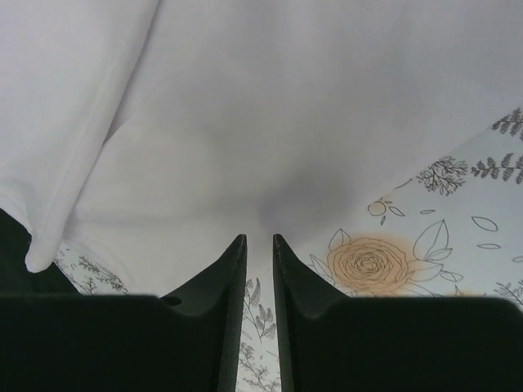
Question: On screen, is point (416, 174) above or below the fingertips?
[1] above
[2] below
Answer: 1

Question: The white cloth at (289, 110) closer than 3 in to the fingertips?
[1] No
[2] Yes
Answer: 2

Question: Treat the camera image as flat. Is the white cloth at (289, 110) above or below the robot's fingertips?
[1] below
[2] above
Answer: 2

